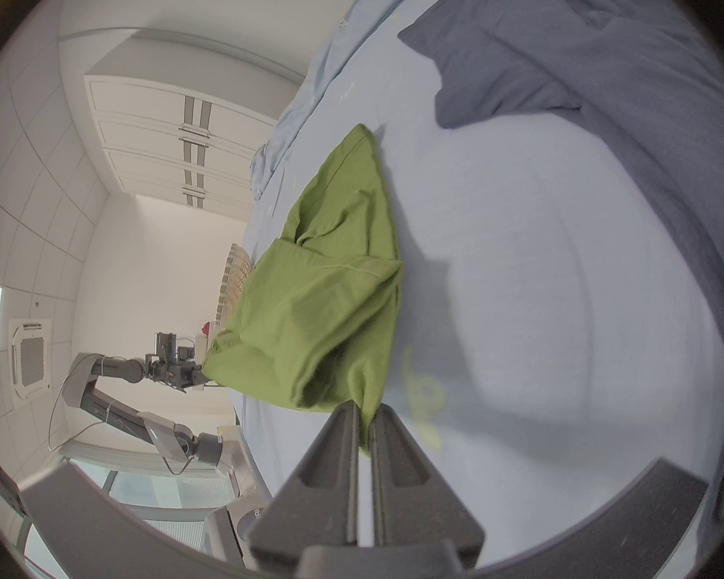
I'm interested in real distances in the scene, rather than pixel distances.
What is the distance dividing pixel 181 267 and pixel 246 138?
74.72 inches

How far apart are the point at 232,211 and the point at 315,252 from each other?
7.990 ft

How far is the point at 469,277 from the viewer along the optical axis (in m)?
0.088

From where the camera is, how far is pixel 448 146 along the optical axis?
0.108 metres

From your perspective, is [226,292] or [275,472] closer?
[275,472]

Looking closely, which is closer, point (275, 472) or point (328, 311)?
point (328, 311)

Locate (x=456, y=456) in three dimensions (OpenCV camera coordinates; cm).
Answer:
(4.0, 7.0, 7.1)

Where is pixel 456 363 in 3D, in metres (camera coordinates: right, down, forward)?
(0.040, 0.031, 0.084)

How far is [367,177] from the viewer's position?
0.159 metres

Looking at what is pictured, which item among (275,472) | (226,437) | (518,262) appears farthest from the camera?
(226,437)

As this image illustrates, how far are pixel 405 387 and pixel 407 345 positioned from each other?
0.021 m

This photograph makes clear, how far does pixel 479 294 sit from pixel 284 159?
2.509ft

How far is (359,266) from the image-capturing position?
12.1cm

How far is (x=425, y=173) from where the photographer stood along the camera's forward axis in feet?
0.393

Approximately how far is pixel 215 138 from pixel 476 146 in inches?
69.45

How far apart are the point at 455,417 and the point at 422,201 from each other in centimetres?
11.3

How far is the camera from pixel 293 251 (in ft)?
0.716

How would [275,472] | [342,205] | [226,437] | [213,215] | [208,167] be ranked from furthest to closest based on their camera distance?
[213,215] > [208,167] > [226,437] > [275,472] > [342,205]

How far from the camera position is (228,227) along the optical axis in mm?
2340

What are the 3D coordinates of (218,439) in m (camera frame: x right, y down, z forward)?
(-0.376, 0.391, 0.419)

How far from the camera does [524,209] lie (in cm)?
7.1

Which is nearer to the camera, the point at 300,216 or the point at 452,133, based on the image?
the point at 452,133

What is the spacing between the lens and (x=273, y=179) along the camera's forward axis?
28.70 inches
